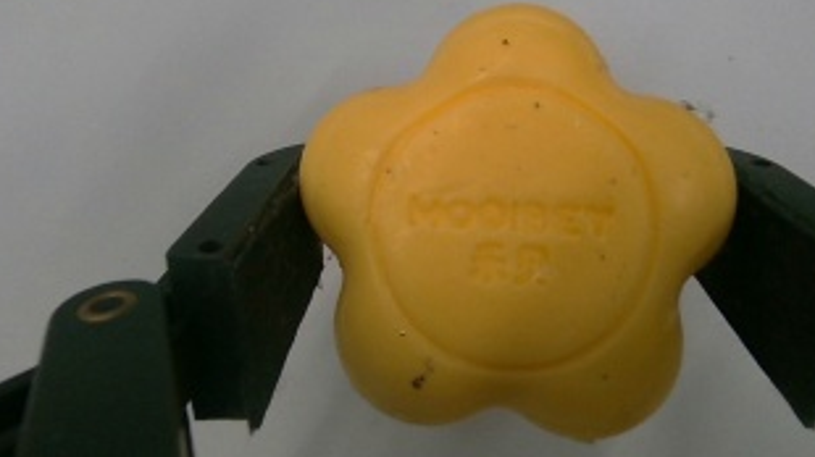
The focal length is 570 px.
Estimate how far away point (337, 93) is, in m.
0.146
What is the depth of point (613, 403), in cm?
7.0
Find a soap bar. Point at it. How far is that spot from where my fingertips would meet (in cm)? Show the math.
Where the fingertips would meet: at (493, 187), depth ≈ 11.4 cm
Soap bar: at (519, 187), depth ≈ 6.7 cm
Ahead = object depth − fingertip depth = 6.7 − 11.4 = -4.7 cm
Right of the fingertips ≈ -0.1 cm
Down from the fingertips ≈ -0.3 cm
Straight-line distance = √(ahead² + right² + down²) = √((-4.7)² + (-0.1)² + (-0.3)²) = 4.7 cm
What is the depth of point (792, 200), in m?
0.077
